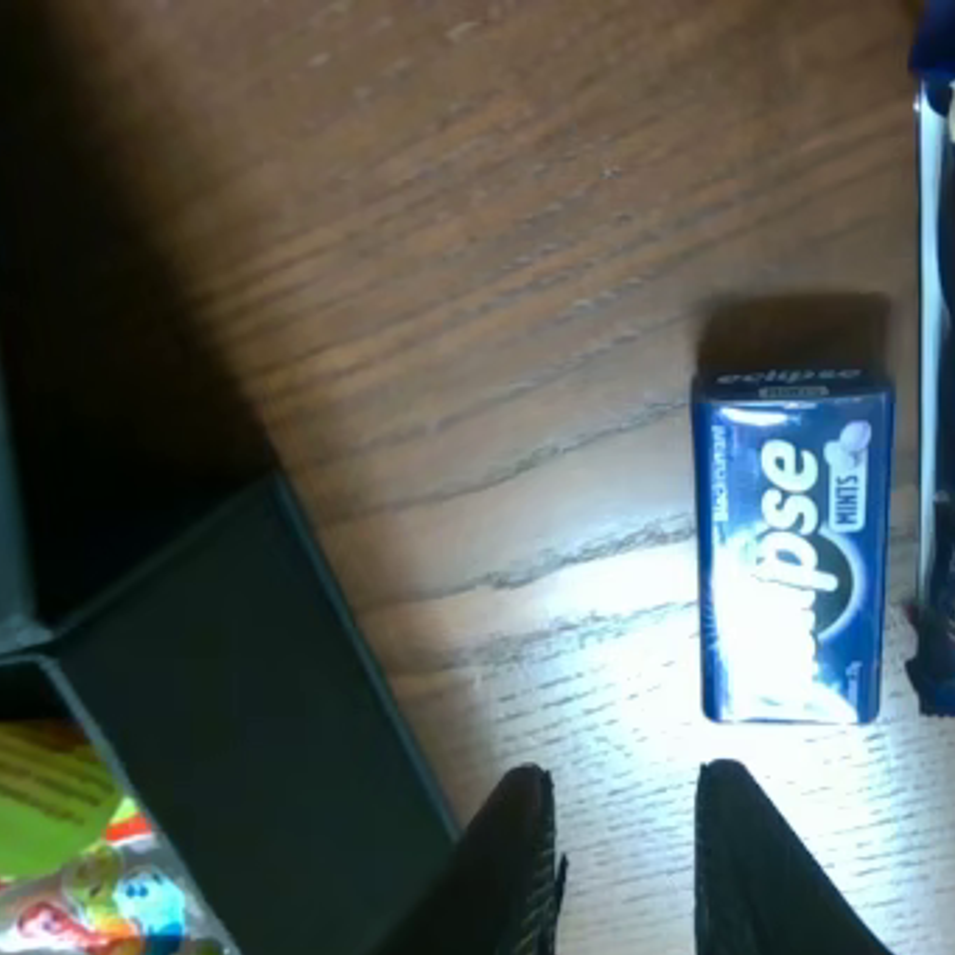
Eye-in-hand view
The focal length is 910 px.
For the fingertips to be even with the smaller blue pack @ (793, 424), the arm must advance 9.3 centimeters.
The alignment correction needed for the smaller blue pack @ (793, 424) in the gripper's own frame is 3.4 centimeters to the right and 1.2 centimeters up.
